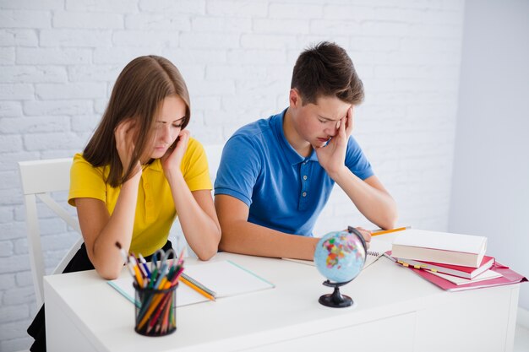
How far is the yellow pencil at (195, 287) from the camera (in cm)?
127.6
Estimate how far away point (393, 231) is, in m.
1.808
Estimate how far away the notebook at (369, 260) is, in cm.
159.3
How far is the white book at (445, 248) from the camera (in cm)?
147.2
